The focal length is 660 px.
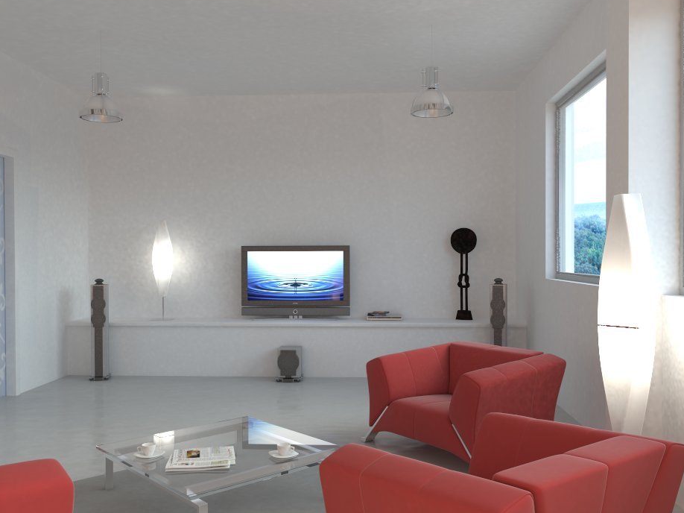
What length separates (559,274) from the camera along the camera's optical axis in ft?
21.8

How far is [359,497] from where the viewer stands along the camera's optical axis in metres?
2.44

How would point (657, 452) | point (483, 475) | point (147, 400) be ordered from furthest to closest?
1. point (147, 400)
2. point (483, 475)
3. point (657, 452)

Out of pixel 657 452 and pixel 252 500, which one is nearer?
pixel 657 452

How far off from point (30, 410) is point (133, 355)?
185 cm

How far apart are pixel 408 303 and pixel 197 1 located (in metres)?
4.51

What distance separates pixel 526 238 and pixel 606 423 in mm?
3567

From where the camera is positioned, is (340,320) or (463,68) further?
(340,320)

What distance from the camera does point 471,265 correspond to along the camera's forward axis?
27.4 ft

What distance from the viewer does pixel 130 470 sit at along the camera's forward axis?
12.3 ft

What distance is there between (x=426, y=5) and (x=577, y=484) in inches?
171

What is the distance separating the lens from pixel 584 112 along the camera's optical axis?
595cm

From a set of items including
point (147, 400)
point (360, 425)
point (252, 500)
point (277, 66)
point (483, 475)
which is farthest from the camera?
point (277, 66)

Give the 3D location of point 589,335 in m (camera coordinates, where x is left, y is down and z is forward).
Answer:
(-2.02, 0.65, 5.39)

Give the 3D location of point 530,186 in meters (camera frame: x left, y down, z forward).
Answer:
(-2.13, -0.80, 7.51)

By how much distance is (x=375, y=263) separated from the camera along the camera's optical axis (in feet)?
27.6

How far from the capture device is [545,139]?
684 cm

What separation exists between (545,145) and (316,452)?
14.3 feet

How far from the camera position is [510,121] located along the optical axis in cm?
831

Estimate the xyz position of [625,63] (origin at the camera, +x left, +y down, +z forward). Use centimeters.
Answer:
(-174, -118, 408)

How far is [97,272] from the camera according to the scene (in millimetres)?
8612

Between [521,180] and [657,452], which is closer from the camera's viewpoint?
[657,452]

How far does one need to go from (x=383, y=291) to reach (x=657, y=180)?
4.69 metres
